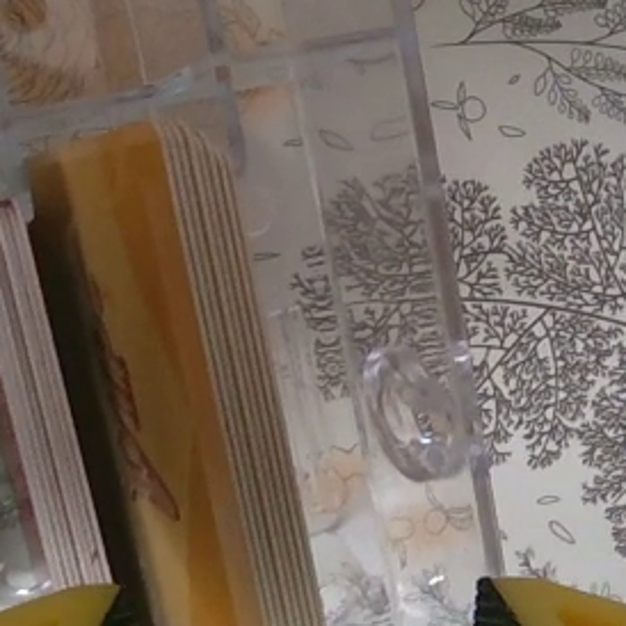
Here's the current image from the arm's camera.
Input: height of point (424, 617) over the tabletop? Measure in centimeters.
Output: 0.0cm
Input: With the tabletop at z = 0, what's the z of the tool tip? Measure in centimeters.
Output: 10.7cm
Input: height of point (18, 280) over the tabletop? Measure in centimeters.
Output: 7.7cm
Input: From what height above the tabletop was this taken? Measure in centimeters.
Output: 19.4cm
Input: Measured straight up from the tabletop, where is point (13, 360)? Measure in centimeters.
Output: 7.8cm
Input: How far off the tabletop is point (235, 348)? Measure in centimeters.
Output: 9.7cm
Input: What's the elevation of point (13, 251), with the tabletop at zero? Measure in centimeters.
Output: 7.7cm
